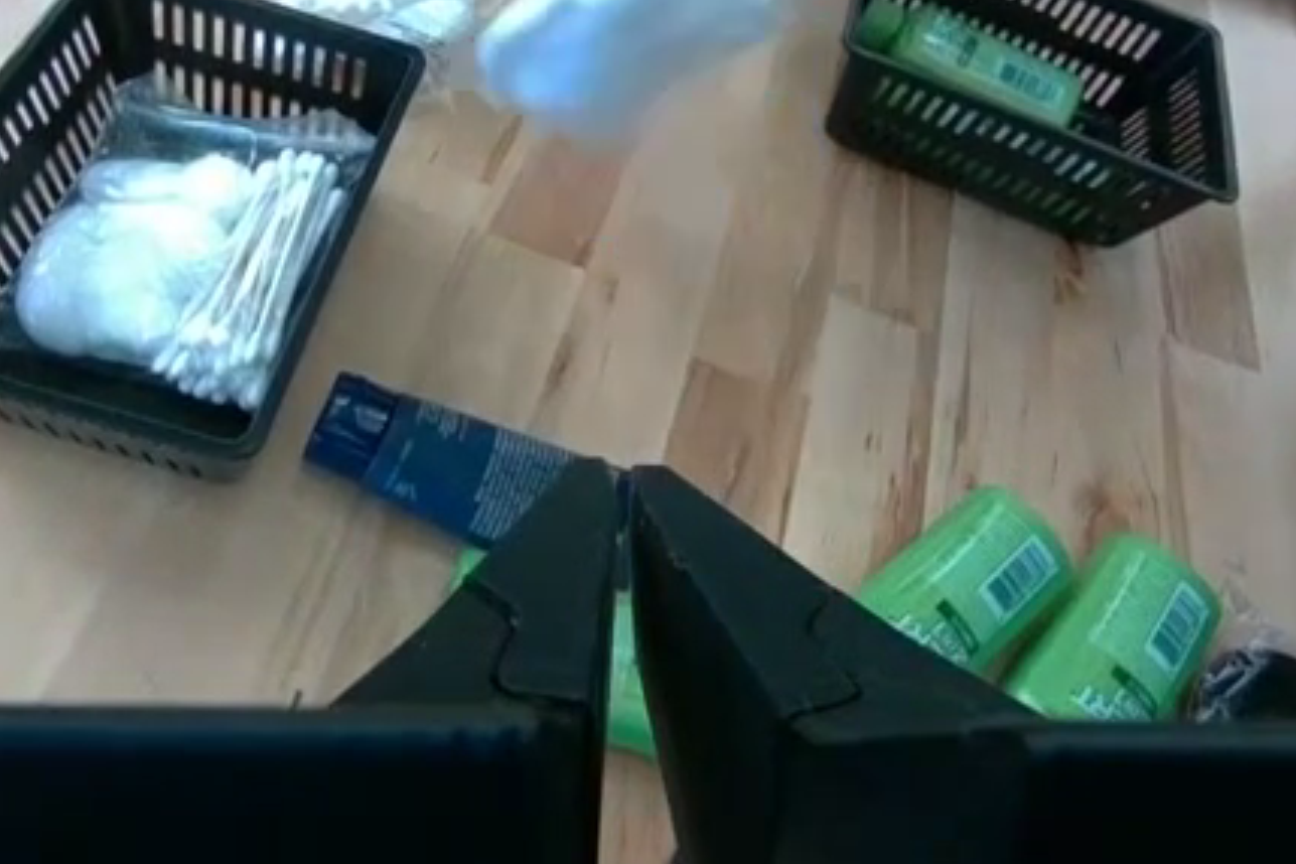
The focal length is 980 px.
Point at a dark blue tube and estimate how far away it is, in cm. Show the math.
Pixel: (436, 454)
Endpoints: (415, 514), (453, 409)
Size in the image = √((453 - 415)² + (514 - 409)²) = 112 px
Real size ≈ 3.2 cm
Distance from the camera = focal length · real size / size in the image = 980 · 3.2 / 112 = 28.0 cm
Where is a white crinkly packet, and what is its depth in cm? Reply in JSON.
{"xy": [620, 22], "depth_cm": 26.9}
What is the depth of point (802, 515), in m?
0.315
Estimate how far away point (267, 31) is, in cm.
32.1
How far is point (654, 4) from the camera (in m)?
0.269
